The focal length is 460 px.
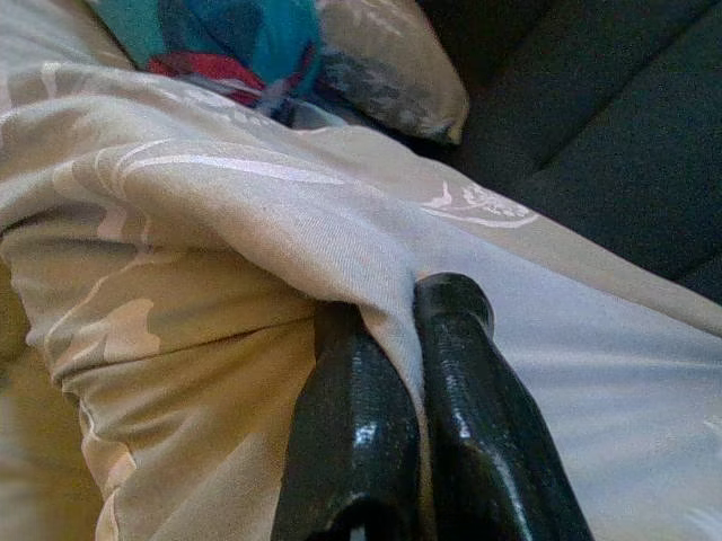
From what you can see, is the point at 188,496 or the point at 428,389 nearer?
the point at 428,389

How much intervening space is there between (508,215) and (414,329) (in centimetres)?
33.7

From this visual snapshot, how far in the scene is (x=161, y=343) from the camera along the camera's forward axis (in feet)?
0.38

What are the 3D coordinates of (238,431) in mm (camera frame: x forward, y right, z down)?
(99, -28, 35)

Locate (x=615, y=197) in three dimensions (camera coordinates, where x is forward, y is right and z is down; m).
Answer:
(0.521, 0.289, -0.085)

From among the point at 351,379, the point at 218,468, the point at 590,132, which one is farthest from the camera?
the point at 590,132

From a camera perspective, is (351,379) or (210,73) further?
(210,73)

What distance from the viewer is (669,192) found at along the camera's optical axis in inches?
18.74

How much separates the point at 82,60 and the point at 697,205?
0.64 meters

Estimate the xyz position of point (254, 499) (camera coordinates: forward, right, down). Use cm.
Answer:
(8.4, -2.1, 4.2)

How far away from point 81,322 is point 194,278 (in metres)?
0.04

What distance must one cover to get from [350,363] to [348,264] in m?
0.02

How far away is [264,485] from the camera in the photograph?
8.4cm

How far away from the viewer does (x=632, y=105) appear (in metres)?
0.53

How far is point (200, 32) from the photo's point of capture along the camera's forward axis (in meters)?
0.43

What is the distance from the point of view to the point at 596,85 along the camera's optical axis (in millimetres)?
580

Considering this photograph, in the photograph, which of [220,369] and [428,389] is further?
[220,369]

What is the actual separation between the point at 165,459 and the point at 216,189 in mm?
60

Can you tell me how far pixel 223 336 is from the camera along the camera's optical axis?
0.364ft

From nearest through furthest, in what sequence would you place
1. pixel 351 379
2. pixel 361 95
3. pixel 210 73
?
pixel 351 379 < pixel 210 73 < pixel 361 95

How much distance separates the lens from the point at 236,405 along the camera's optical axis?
102mm

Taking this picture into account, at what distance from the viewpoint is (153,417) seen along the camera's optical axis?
4.21 inches

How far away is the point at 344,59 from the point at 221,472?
671 mm
